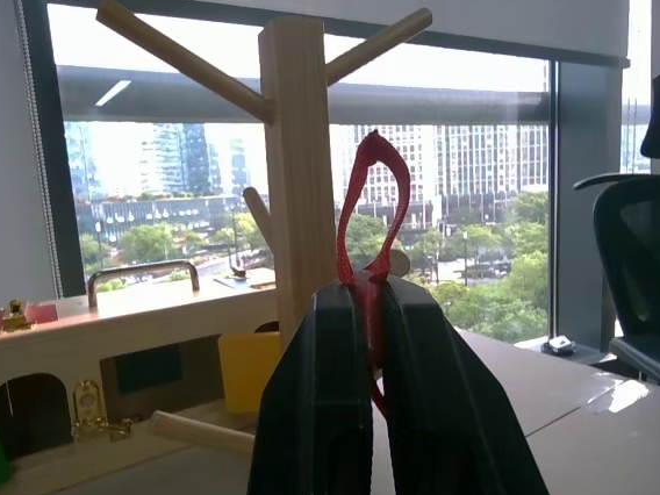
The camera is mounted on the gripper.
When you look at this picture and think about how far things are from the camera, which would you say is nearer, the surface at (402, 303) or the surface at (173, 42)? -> surface at (402, 303)
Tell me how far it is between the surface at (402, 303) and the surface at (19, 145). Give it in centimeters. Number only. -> 82.1
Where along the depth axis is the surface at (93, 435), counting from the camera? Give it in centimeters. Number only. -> 35.6
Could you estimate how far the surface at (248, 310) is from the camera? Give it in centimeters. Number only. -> 38.4
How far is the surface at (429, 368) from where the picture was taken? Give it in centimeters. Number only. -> 6.8
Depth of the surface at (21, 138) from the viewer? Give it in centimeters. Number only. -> 71.1
